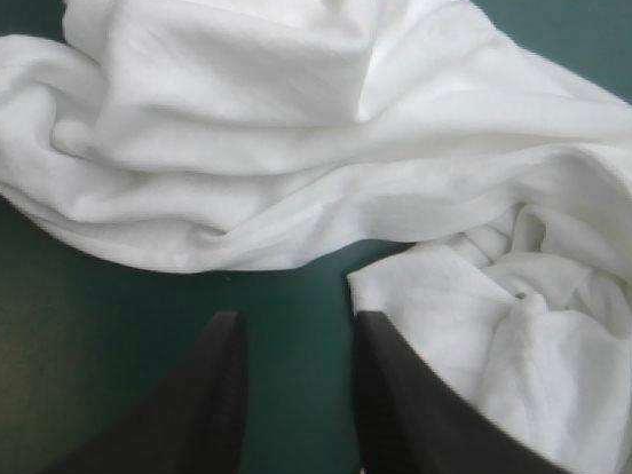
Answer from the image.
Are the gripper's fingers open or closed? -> The gripper is open, with a gap between its two fingers.
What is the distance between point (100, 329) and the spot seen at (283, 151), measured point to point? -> 9.0 centimeters.
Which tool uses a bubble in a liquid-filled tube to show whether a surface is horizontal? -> A spirit level
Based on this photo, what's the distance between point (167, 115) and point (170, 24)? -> 2.6 centimeters.
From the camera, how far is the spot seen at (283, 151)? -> 17.7 centimeters.
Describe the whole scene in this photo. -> Crumpled white fabric lies in loose folds across the top and right of a dark green surface. Two dark, blurry gripper fingers reach in from the bottom edge, with one fingertip overlapping the edge of the fabric at the lower right.
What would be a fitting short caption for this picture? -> Gripper approaching rumpled white cloth
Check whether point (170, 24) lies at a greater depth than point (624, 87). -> No.
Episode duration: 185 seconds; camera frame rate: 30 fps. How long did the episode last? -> The episode lasted 185 seconds.
